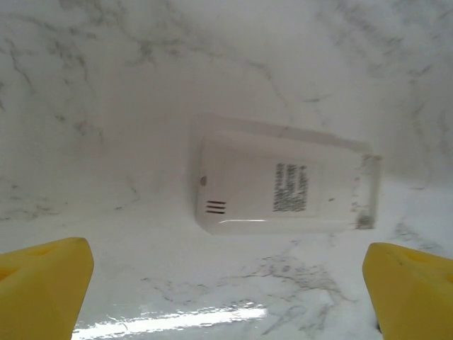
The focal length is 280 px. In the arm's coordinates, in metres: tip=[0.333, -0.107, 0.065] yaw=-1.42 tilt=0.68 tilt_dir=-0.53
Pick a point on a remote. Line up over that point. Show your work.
Remote: at (283, 184)
Spot straight below the gripper: (182, 225)
Error right in the picture: about 0.050 m
Error up in the picture: about 0.021 m
Picture right, in the arm's axes = (cos(yaw), sin(yaw)) = (cos(-1.42), sin(-1.42)) = (0.150, -0.989)
Picture up, in the arm's axes = (-sin(yaw), cos(yaw)) = (0.989, 0.150)
Move = error right * picture right + error up * picture up = 0.050 * (0.150, -0.989) + 0.021 * (0.989, 0.150) = (0.028, -0.046) m
New position = tip + move = (0.333, -0.107) + (0.028, -0.046) = (0.361, -0.153) m
Distance to move = sqrt(0.028^2 + (-0.046)^2) = 0.054 m
Lined up to begin with (within 0.02 m)? 0.054 >= 0.02, so no
